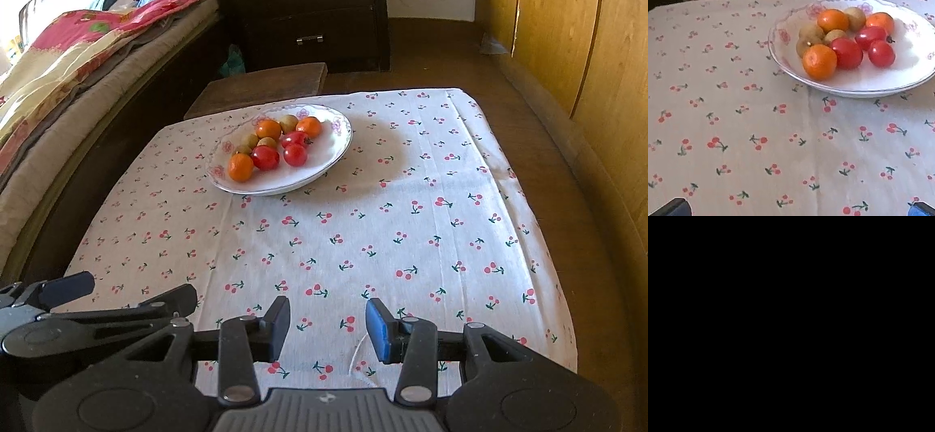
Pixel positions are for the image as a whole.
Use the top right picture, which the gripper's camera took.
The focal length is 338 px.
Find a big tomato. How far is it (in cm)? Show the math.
Position in the image: (847, 53)
Edge pixels: (842, 37), (853, 69)
Apparent span = √((853 - 842)² + (69 - 37)²) = 34 px
Actual span ≈ 3.5 cm
Depth = focal length × actual span / apparent span = 338 × 3.5 / 34 = 34.8 cm
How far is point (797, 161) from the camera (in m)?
0.276
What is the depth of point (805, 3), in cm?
44.5
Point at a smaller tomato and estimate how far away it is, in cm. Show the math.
Position in the image: (881, 53)
Edge pixels: (870, 43), (891, 64)
Apparent span = √((891 - 870)² + (64 - 43)²) = 30 px
Actual span ≈ 3.0 cm
Depth = focal length × actual span / apparent span = 338 × 3.0 / 30 = 33.8 cm
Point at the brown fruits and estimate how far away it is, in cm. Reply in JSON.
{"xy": [811, 32], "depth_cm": 35.3}
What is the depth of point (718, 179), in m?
0.264
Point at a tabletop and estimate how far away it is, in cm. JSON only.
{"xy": [803, 165], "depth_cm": 27.3}
